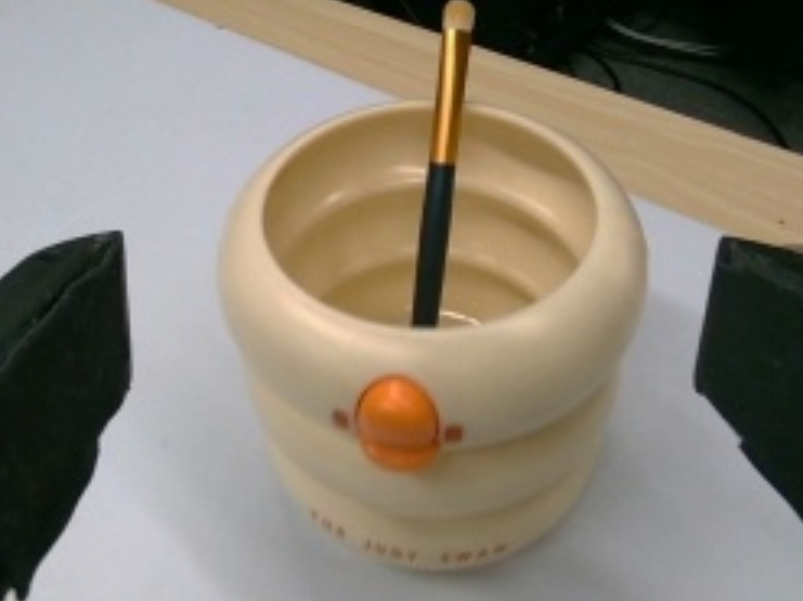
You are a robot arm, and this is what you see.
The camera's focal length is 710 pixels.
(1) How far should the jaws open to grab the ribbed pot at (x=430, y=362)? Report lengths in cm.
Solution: around 10.5 cm
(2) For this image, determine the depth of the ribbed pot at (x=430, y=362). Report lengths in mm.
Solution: around 138 mm
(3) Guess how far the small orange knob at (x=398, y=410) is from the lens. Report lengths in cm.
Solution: around 13.7 cm
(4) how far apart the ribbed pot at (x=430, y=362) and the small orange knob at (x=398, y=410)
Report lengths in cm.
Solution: around 1.1 cm
